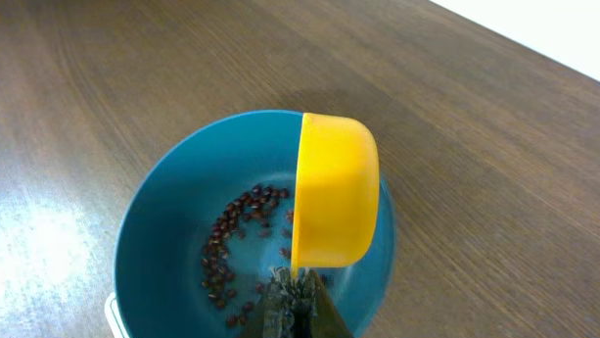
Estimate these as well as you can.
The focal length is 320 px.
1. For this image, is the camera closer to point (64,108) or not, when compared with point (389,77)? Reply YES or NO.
NO
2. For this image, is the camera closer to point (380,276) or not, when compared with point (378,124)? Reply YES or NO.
YES
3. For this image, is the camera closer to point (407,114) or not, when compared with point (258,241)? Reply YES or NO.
NO
